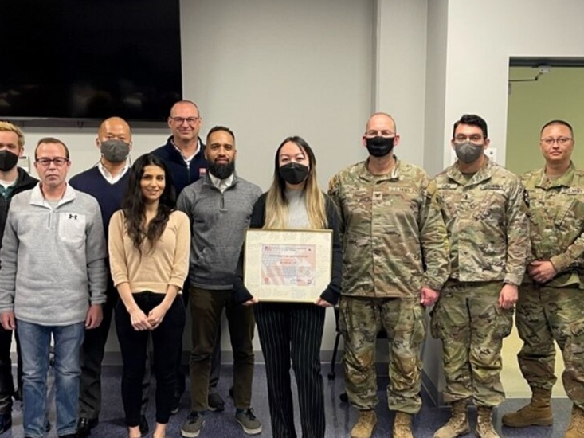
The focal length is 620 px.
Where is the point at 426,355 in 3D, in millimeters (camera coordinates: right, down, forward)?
(892, 905, 4042)

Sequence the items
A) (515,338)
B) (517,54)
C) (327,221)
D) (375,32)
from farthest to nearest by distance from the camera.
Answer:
(515,338)
(375,32)
(517,54)
(327,221)

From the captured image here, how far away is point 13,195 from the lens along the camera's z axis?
3.18 meters

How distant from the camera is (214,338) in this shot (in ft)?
10.9

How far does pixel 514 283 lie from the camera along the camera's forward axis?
3.08m

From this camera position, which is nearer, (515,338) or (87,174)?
(87,174)

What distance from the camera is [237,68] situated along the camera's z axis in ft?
14.6

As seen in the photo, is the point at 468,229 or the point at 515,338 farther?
the point at 515,338

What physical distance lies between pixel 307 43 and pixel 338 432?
2659 millimetres

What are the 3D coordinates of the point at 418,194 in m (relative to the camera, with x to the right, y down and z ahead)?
(0.64, -0.12, 3.10)

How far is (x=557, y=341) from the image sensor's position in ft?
10.6

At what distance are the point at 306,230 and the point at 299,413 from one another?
1075 millimetres

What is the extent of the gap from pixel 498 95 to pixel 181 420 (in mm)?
2629

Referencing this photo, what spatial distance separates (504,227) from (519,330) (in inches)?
24.6

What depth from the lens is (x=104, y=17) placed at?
13.7 feet

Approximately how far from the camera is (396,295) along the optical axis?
3.09 meters

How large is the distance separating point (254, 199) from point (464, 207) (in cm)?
109

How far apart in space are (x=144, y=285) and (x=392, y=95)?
2.19 metres

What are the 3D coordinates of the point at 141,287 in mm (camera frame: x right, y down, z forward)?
(-696, 320, 2881)

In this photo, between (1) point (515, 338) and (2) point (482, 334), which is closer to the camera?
(2) point (482, 334)

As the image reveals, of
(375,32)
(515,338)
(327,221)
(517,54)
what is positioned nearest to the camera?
(327,221)

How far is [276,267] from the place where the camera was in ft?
9.31

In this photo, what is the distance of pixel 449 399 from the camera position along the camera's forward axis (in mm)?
3326
